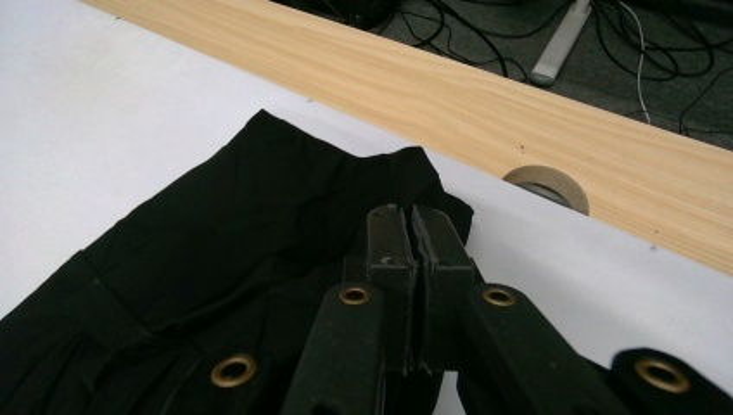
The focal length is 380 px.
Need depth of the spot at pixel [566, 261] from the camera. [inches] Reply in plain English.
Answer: In this image, the depth of the spot at pixel [566, 261] is roughly 6.7 inches.
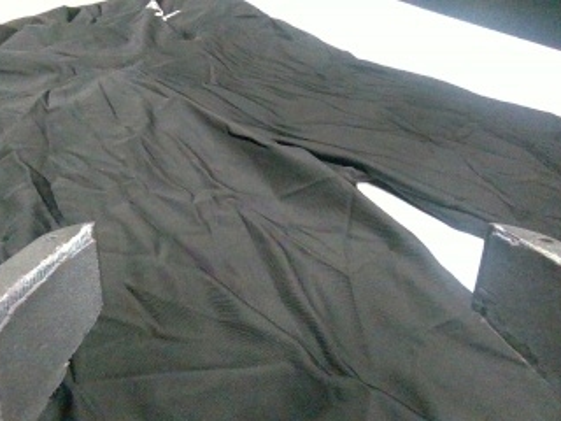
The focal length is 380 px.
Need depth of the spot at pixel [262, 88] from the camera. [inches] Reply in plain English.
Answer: In this image, the depth of the spot at pixel [262, 88] is roughly 11.5 inches.
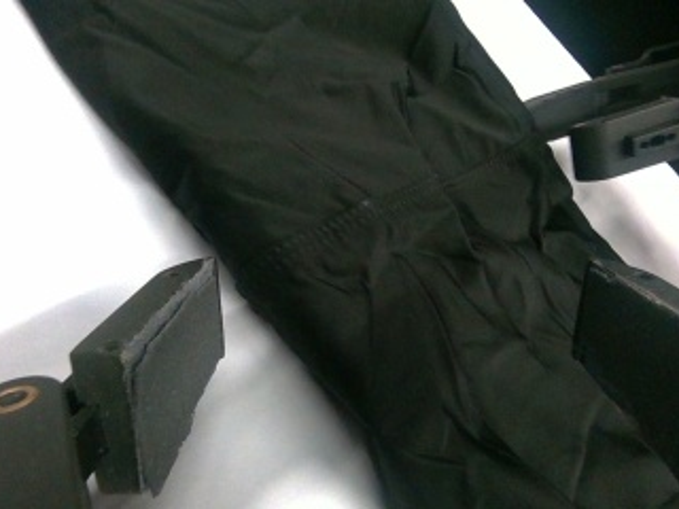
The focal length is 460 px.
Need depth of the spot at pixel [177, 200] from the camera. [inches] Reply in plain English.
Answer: In this image, the depth of the spot at pixel [177, 200] is roughly 4.2 inches.
